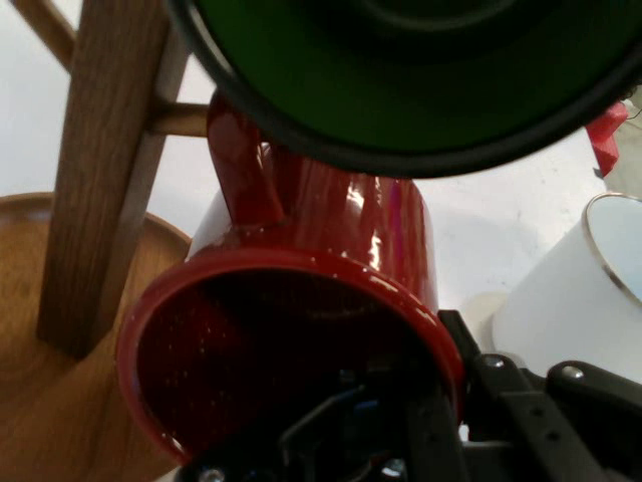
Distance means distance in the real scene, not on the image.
If I drew a straight line from the point at (10, 229) to the point at (249, 138), how long would it be?

Approx. 193 millimeters

How far off is the point at (298, 258) from whoever took this picture?

Approx. 132 millimeters

From the camera's point of view, is the point at (29, 194) more than 600 millimeters away? Yes or no?

No

Distance between the point at (278, 78) and the point at (298, 258) please

Approx. 38 millimeters

